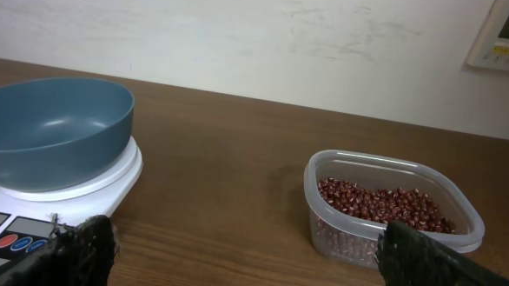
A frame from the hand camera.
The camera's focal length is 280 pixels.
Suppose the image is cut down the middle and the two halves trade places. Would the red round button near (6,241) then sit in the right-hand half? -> yes
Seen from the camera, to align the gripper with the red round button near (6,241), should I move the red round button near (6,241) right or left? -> right
